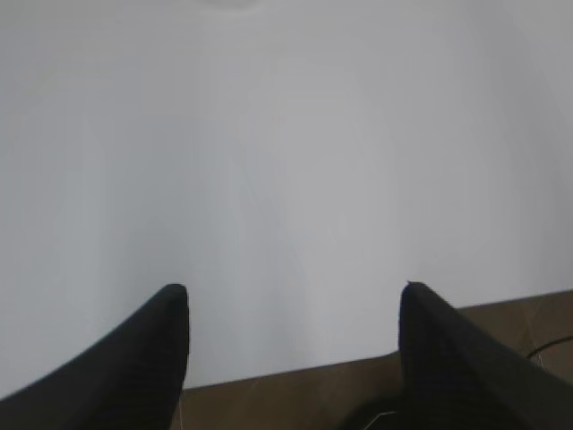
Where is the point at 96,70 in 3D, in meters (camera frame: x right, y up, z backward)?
(-0.176, 0.120, -0.410)

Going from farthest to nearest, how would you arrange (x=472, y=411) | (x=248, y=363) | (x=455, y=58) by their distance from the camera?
(x=455, y=58) → (x=248, y=363) → (x=472, y=411)

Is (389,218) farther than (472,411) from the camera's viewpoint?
Yes

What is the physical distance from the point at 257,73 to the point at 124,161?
0.472ft

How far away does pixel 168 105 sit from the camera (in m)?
0.40

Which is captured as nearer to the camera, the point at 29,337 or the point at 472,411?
the point at 472,411

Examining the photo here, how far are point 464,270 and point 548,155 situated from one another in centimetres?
12.8

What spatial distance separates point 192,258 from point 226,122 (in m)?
0.12

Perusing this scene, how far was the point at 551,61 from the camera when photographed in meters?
0.41

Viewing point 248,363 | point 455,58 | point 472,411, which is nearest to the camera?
point 472,411

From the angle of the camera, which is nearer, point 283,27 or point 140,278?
point 140,278

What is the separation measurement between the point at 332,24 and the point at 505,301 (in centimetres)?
29.0

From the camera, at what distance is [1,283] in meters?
0.34

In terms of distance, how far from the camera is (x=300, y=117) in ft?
1.28

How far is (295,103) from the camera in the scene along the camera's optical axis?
39.7 centimetres

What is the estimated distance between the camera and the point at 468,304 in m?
0.33

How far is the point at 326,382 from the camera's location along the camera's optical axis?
860 mm

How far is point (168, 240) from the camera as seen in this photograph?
35.3cm

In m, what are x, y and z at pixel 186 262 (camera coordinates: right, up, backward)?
(-0.079, -0.049, -0.347)

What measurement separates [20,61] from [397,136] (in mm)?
353

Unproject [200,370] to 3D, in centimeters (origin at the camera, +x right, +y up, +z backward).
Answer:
(-6.2, -12.3, -32.0)

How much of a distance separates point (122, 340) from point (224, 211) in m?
0.28

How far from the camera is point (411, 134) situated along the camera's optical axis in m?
0.38
